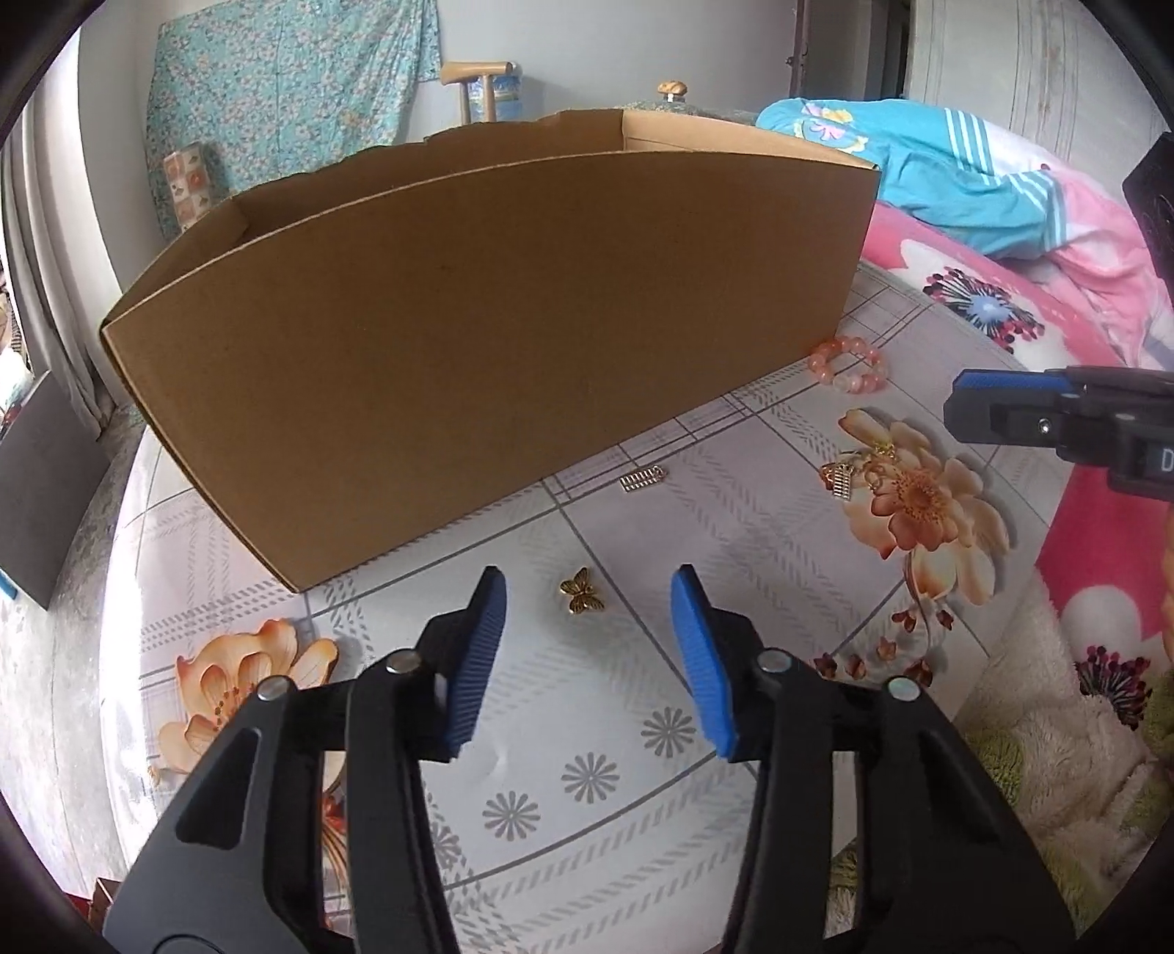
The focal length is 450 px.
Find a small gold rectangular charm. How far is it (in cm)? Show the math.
Location: (640, 481)
Edges: (620, 484), (666, 470)
Apparent size = sqrt((666 - 620)^2 + (484 - 470)^2) = 48 px
Actual size: about 1.9 cm
Distance = focal length * actual size / apparent size = 450 * 1.9 / 48 = 17.8 cm
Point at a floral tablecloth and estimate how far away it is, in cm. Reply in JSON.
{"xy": [734, 558], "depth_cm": 14.6}
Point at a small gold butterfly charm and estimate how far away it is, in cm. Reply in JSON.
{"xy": [582, 591], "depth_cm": 13.9}
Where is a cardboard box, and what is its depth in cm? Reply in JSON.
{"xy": [478, 353], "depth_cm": 11.4}
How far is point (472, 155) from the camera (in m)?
0.247
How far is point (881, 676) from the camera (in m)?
0.112
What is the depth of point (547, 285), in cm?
11.1
